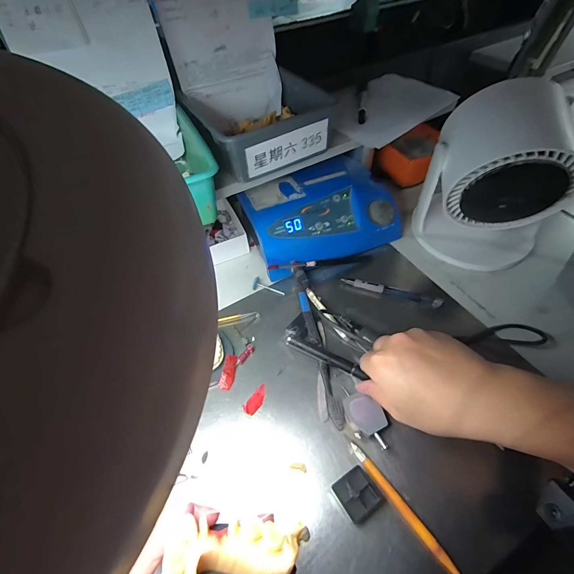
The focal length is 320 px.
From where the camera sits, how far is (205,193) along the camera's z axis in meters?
0.320

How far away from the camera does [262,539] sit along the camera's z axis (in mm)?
156

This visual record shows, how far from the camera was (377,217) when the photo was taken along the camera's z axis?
47.8cm

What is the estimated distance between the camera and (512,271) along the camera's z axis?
462mm

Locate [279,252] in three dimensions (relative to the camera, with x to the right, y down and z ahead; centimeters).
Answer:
(-1.0, -4.8, 44.4)

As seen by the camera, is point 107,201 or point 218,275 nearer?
point 107,201

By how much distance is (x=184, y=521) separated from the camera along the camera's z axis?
0.151 meters

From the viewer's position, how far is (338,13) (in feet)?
4.863

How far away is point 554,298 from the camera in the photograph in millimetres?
428

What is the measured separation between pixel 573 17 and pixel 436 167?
0.331 m

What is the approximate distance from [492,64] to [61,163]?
772 millimetres

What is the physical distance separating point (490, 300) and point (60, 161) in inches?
19.04

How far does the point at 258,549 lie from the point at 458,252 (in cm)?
44.9

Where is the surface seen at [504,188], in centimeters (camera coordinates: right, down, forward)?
(26.2, -11.8, 38.9)

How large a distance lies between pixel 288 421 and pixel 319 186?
329 mm

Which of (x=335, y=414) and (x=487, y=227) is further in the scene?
(x=487, y=227)

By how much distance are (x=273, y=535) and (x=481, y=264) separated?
0.451 m

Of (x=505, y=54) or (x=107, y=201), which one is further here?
(x=505, y=54)

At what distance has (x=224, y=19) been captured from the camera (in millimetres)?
417

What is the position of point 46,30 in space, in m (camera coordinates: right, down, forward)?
(-0.248, -0.264, 0.332)

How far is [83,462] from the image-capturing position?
0.240ft

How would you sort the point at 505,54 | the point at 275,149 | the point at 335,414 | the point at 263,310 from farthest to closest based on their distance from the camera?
1. the point at 505,54
2. the point at 263,310
3. the point at 275,149
4. the point at 335,414

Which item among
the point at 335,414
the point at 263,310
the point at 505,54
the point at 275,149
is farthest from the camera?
the point at 505,54
